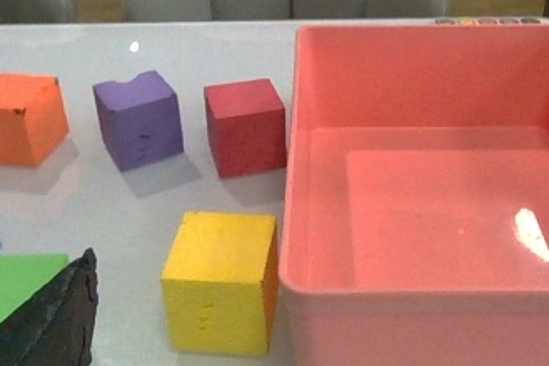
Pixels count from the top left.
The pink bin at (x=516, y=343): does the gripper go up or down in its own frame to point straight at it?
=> down
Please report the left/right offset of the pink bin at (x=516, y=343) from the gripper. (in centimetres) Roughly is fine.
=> 10 cm to the right
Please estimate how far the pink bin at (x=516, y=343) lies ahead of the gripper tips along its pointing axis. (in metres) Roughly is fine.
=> approximately 0.15 m
